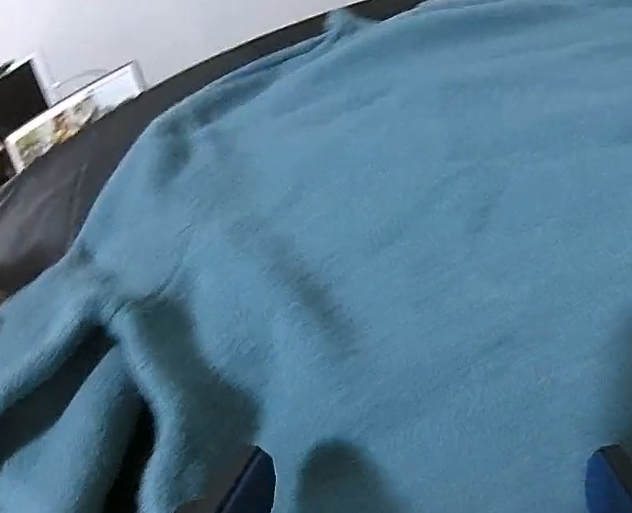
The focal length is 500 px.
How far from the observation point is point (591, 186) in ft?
0.57

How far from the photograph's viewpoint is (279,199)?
227mm

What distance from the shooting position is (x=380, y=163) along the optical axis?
0.23m

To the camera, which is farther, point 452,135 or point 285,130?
point 285,130

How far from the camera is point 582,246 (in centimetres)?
15.6

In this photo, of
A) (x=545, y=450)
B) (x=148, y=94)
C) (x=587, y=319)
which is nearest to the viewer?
(x=545, y=450)

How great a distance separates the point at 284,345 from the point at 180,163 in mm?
154

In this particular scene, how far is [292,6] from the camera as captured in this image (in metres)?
0.90

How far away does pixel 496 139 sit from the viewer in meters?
0.21

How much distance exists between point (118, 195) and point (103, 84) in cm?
60.4

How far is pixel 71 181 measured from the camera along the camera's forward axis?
0.38 meters

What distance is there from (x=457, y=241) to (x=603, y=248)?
0.05 meters

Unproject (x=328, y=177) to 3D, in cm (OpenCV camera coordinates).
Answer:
(0.5, -3.6, 22.9)

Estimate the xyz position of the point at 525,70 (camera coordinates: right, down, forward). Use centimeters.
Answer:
(11.3, -11.0, 25.6)

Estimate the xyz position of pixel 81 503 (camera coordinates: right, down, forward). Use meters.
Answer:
(-0.080, 0.074, 0.135)

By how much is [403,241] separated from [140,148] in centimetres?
18.6

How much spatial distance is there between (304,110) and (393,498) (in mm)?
225

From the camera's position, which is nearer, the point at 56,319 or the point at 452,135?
the point at 56,319

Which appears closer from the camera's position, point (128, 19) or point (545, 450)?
point (545, 450)

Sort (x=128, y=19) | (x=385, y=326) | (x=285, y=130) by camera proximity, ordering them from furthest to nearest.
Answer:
(x=128, y=19) > (x=285, y=130) > (x=385, y=326)

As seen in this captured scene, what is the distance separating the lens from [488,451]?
0.391 ft

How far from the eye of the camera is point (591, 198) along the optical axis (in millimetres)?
170

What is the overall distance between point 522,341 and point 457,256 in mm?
42
